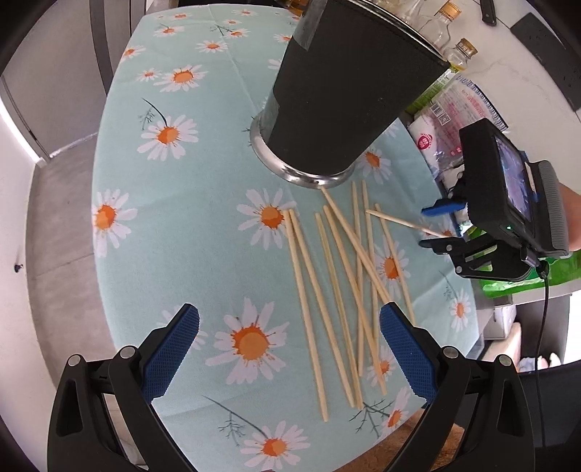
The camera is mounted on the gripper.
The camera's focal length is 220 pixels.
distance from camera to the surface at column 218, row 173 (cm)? 18.5 cm.
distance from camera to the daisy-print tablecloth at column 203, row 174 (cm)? 18.0 cm.
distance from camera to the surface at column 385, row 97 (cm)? 11.1 cm.
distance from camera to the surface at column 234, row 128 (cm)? 20.2 cm.
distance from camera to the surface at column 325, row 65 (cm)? 10.3 cm.
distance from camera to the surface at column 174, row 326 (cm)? 8.3 cm.
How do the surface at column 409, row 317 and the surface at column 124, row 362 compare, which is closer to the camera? The surface at column 124, row 362.
